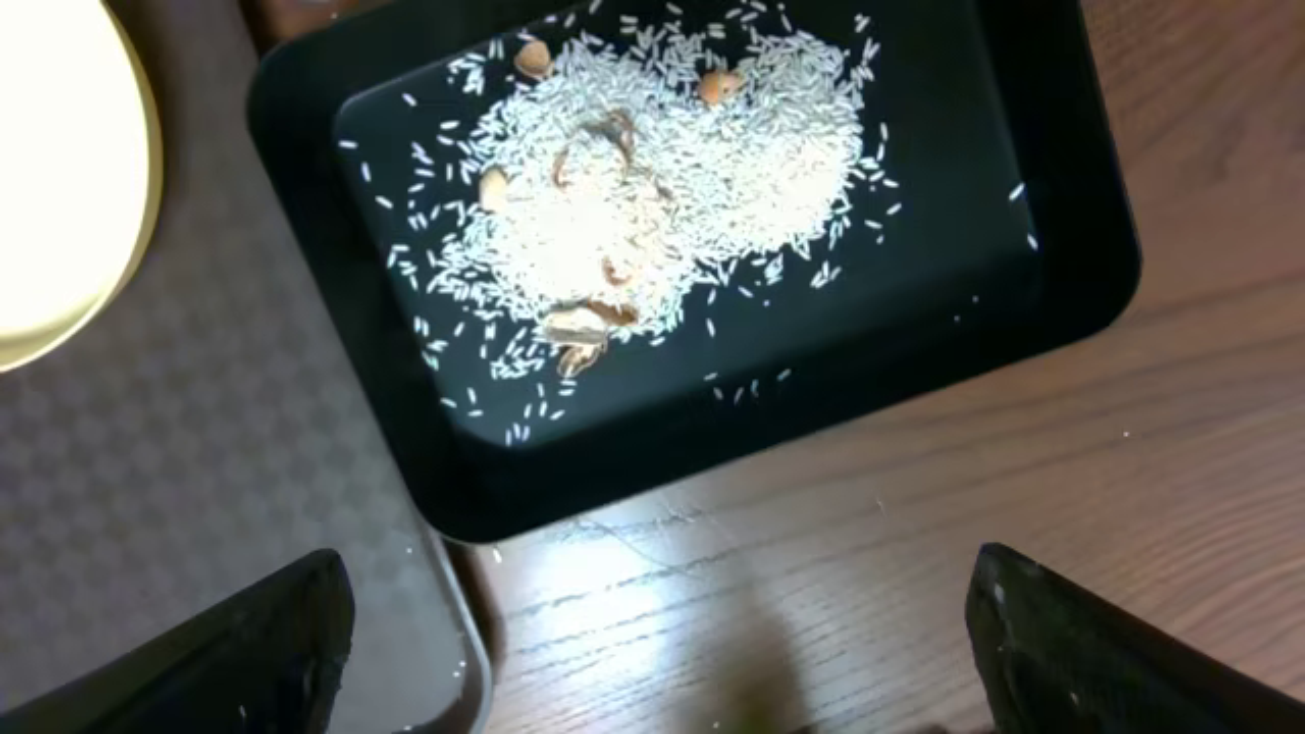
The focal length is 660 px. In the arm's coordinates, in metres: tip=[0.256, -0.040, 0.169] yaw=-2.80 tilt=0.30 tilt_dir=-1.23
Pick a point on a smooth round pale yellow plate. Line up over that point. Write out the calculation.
Smooth round pale yellow plate: pixel (78, 121)
Spot straight below the gripper: (649, 393)
Offset right in the image ≈ -0.222 m
Offset up in the image ≈ 0.108 m
Image right, in the arm's axes = (cos(yaw), sin(yaw)) = (cos(-2.80), sin(-2.80)) = (-0.942, -0.335)
Image up, in the arm's axes = (-sin(yaw), cos(yaw)) = (0.335, -0.942)
Move = offset right * image right + offset up * image up = -0.222 * (-0.942, -0.335) + 0.108 * (0.335, -0.942) = (0.245, -0.027) m
New position = tip + move = (0.256, -0.040) + (0.245, -0.027) = (0.501, -0.067) m
Length of the move = sqrt(0.245^2 + (-0.027)^2) = 0.246 m
Lined up already (within 0.02 m)? 0.246 >= 0.02, so no
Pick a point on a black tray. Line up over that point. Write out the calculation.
Black tray: pixel (994, 278)
Spot straight below the gripper: (649, 393)
Offset right in the image ≈ 0.138 m
Offset up in the image ≈ 0.048 m
Image right, in the arm's axes = (cos(yaw), sin(yaw)) = (cos(-2.80), sin(-2.80)) = (-0.942, -0.335)
Image up, in the arm's axes = (-sin(yaw), cos(yaw)) = (0.335, -0.942)
Move = offset right * image right + offset up * image up = 0.138 * (-0.942, -0.335) + 0.048 * (0.335, -0.942) = (-0.114, -0.091) m
New position = tip + move = (0.256, -0.040) + (-0.114, -0.091) = (0.142, -0.131) m
Length of the move = sqrt((-0.114)^2 + (-0.091)^2) = 0.146 m
Lined up already (within 0.02 m)? 0.146 >= 0.02, so no
